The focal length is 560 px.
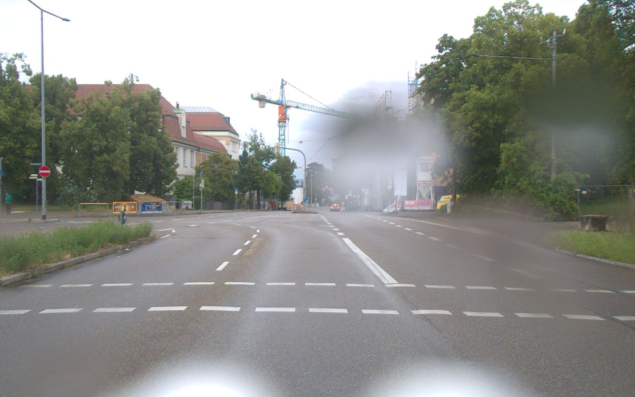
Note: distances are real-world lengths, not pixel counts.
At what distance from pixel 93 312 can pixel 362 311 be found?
350 cm

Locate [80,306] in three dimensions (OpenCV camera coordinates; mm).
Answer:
(-3215, 1403, 7700)

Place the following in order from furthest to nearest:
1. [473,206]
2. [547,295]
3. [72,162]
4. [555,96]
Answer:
1. [72,162]
2. [473,206]
3. [555,96]
4. [547,295]

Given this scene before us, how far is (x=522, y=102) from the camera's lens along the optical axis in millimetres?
36736

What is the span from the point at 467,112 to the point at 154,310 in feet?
120

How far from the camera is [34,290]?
9118mm

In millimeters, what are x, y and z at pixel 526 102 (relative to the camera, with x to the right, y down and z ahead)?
(13913, -6086, 37510)

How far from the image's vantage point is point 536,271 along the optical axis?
1219cm

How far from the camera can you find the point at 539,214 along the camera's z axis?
33782 mm

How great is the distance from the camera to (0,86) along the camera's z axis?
166ft

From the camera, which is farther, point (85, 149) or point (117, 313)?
point (85, 149)

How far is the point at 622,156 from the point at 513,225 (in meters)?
9.71

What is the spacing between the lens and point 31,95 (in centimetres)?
5346

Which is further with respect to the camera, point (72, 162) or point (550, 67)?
point (72, 162)

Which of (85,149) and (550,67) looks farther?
(85,149)

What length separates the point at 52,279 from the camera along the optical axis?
11.7m

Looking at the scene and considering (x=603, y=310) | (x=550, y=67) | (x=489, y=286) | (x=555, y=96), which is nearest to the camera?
(x=603, y=310)

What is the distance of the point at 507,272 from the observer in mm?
12122

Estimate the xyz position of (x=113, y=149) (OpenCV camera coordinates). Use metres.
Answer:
(-18.39, -4.22, 50.93)

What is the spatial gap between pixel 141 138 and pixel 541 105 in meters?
39.7

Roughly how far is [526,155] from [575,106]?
6.38 meters

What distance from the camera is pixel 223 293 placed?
28.3 ft

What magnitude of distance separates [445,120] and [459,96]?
2641mm
